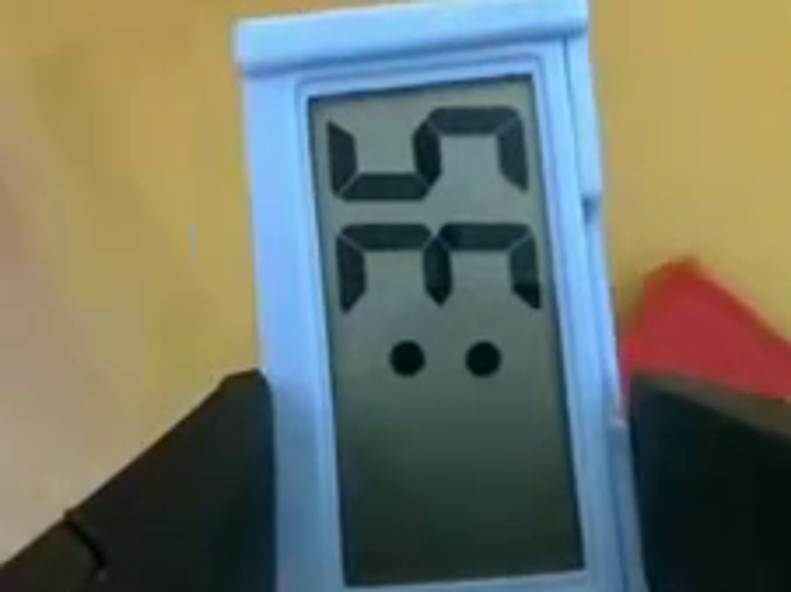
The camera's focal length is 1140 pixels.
Query: In the real world, how wide is the display at (453, 446), in cm? Answer in a sentence.
Result: The estimated width of the display at (453, 446) is 2.1 cm.
Query: Please report the distance between the lens and the display at (453, 446). (in cm) Answer in a sentence.
Result: Seen from the camera, the display at (453, 446) lies at a depth of 10.6 cm.
Query: From the display at (453, 446), how far is the small white clock at (460, 569), in cm? Answer in a sentence.
Result: As the crow flies, the display at (453, 446) to the small white clock at (460, 569) is 1.1 cm.
